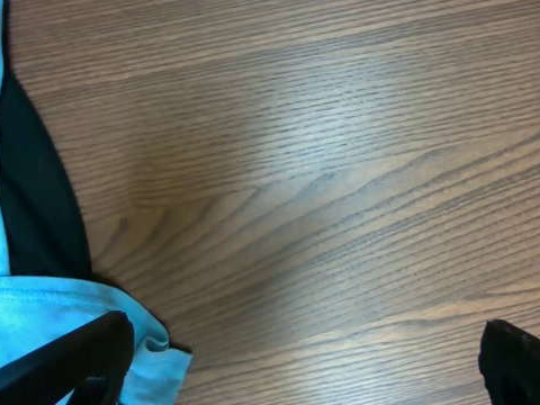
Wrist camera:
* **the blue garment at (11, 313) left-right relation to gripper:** left
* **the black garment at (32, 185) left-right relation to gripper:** left
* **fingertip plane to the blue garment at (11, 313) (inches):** 3.8
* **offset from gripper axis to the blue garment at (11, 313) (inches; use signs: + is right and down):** (-7.1, 3.3)
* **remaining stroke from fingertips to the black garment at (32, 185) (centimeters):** 14.2
